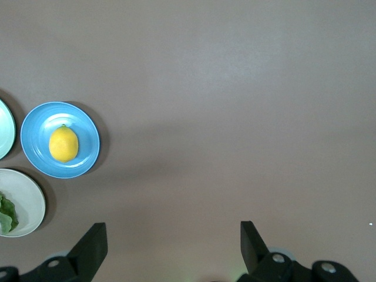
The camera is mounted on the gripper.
At what distance from the camera does the blue plate located at (36, 134) appear?
=> About 57.0 cm from the camera.
What is the direct line distance between the blue plate located at (36, 134) and the lemon located at (64, 144)?
=> Estimated: 10.5 cm.
Judging by the image, how wide do you think the blue plate located at (36, 134) is?
=> Something like 19.5 cm.
How far away does the lemon located at (64, 144) sit from the point where this was shot?
=> About 53.0 cm.
Please check if the lemon located at (64, 144)'s width goes beyond 10 cm. True or false?
=> false
